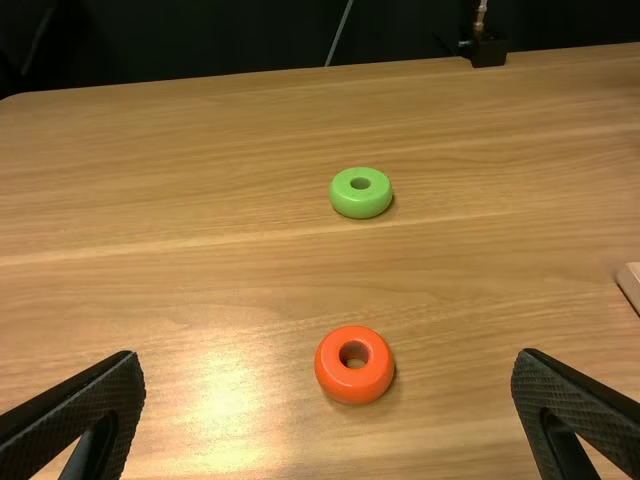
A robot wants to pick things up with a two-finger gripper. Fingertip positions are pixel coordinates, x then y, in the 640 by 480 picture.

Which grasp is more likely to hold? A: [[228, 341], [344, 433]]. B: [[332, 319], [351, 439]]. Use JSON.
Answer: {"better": "B", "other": "slips"}

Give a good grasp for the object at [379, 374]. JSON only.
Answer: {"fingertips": [[296, 369], [411, 373]]}

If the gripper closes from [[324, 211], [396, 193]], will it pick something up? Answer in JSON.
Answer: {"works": true}

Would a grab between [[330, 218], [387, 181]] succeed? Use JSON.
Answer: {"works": true}

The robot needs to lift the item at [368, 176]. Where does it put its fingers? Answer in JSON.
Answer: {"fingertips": [[317, 198], [404, 199]]}

